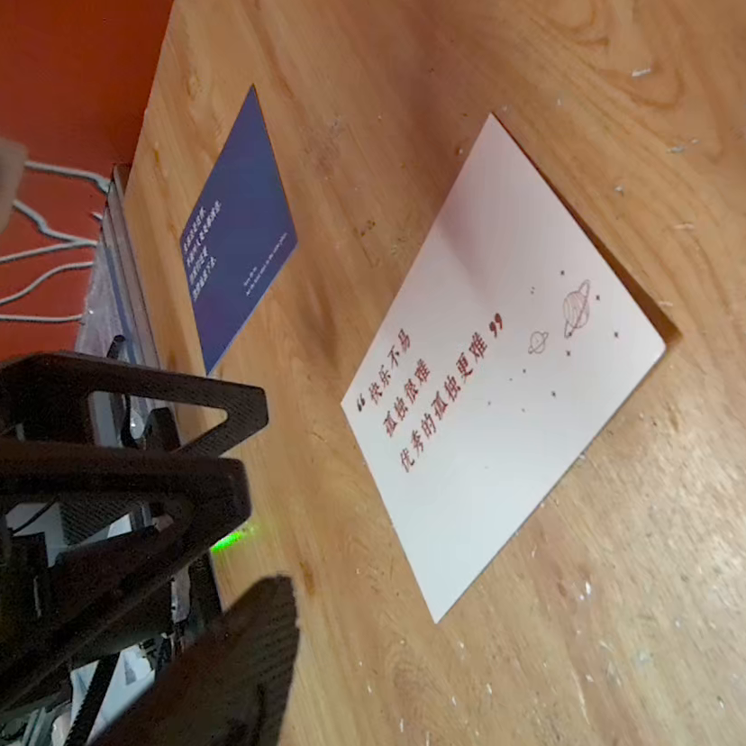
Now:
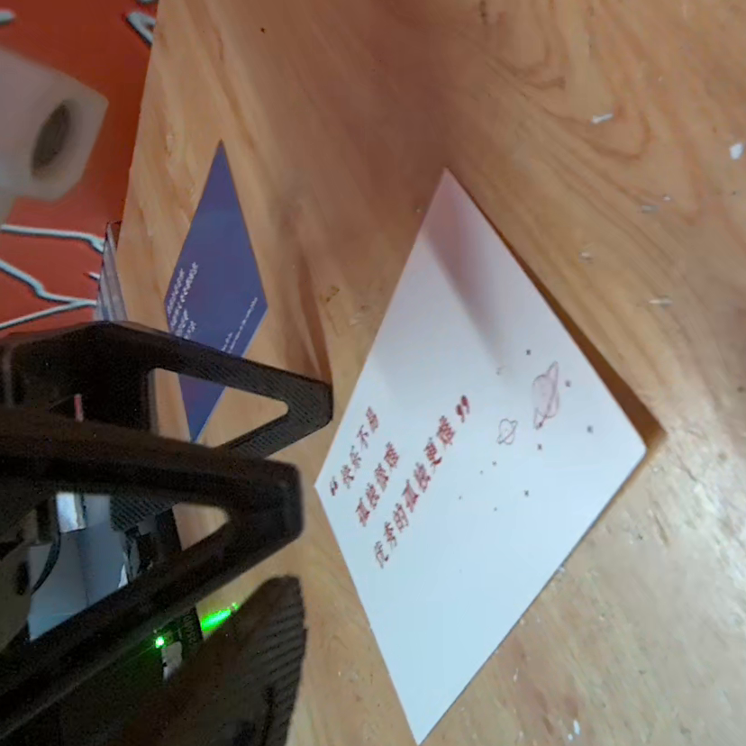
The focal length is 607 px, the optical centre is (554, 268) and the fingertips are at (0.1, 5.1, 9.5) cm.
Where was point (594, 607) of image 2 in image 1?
[610, 486]
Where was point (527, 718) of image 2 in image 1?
[542, 586]
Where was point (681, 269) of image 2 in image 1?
[703, 200]
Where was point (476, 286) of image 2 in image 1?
[512, 218]
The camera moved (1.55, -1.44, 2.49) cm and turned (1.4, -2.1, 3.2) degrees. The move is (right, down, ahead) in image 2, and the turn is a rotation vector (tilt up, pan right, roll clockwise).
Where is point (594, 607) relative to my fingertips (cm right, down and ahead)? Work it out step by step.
Same point in image 1: (610, 486)
Lens distortion: small
Without the rotation = (610, 486) rotated by (-1.4, 2.1, -3.2) degrees = (646, 500)
Shift in y = 500 - 607 = -107 px
Pixels from centre = 500 - 268 = 232 px
Depth = (focal length · move down - pixels from centre · move ahead) / shift = (607 · (-1.44) - 232 · 2.49) / (-107) = (-874.08 - 577.68) / (-107) = -1451.76 / (-107) = 13.6 cm
Right of the camera ≈ 0.9 cm
Down from the camera ≈ 7.1 cm
From the fingertips = (right, down, depth) - fingertips = (0.9, 7.1, 13.6) - (0.1, 5.1, 9.5) = (0.8, 2.0, 4.1) cm
Between the fingers? no
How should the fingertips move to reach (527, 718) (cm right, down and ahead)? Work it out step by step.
Same point in image 1: (542, 586)
Lens distortion: small
Without the rotation = (542, 586) rotated by (-1.4, 2.1, -3.2) degrees = (583, 605)
Shift in y = 605 - 718 = -113 px
Pixels from centre = 605 - 268 = 337 px
Depth = (focal length · move down - pixels from centre · move ahead) / shift = (607 · (-1.44) - 337 · 2.49) / (-113) = (-874.08 - 839.13) / (-113) = -1713.21 / (-113) = 15.2 cm
Right of the camera ≈ -0.7 cm
Down from the camera ≈ 10.6 cm
From the fingertips = (right, down, depth) - fingertips = (-0.7, 10.6, 15.2) - (0.1, 5.1, 9.5) = (-0.8, 5.5, 5.7) cm
Between the fingers? no
